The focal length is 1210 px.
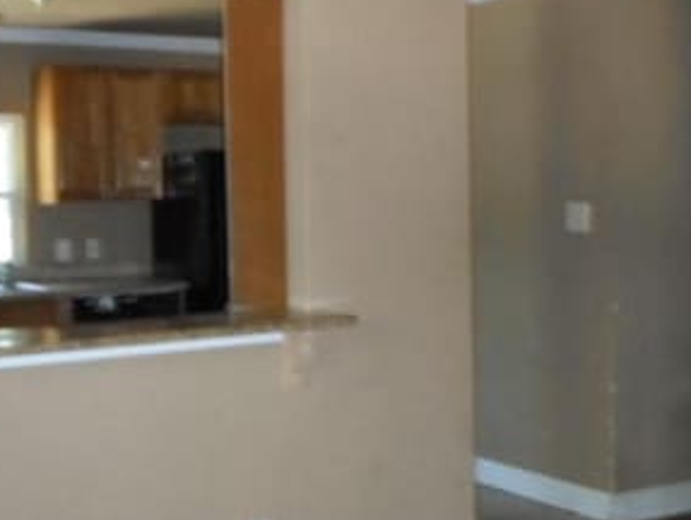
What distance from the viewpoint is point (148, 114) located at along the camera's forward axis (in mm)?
6703

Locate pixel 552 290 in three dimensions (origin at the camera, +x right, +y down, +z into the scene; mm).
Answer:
(900, 130, 5297)

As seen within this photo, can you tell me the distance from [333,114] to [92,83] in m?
3.05

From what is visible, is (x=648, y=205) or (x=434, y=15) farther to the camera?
(x=648, y=205)

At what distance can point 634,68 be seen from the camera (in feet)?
16.4

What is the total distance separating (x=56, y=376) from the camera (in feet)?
11.1

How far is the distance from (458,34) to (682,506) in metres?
2.37

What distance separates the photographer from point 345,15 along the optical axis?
3.85 m

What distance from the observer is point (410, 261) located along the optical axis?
405 centimetres

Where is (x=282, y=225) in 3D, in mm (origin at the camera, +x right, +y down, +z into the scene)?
(-203, -114, 3908)

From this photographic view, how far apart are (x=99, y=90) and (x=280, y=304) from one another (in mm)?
3040

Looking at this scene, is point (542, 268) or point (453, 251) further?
point (542, 268)

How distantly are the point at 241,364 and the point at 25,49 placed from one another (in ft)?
11.8

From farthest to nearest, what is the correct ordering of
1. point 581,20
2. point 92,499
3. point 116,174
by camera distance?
point 116,174 > point 581,20 > point 92,499

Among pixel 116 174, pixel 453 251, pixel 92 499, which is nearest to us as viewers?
pixel 92 499

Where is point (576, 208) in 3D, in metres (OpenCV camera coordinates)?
(0.98, -0.22, 5.14)

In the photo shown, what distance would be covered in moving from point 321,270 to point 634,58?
192 cm

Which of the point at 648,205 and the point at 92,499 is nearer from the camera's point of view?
the point at 92,499

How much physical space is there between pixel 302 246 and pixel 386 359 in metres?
0.49

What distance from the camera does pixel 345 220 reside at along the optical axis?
3894 mm

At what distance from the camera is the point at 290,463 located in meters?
3.80

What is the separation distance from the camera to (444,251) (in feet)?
13.5

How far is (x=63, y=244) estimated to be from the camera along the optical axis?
22.4 ft
